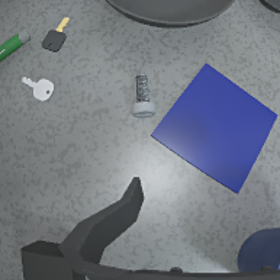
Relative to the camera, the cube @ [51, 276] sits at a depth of one hundred sixty-two millimetres.
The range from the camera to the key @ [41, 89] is two hundred thirty-three millimetres.
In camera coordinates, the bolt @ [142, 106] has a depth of two hundred thirteen millimetres.
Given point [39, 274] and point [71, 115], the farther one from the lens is point [71, 115].
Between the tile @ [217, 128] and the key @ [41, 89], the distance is one hundred eighty-one millimetres.
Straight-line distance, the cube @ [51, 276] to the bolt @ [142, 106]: one hundred sixty-one millimetres.
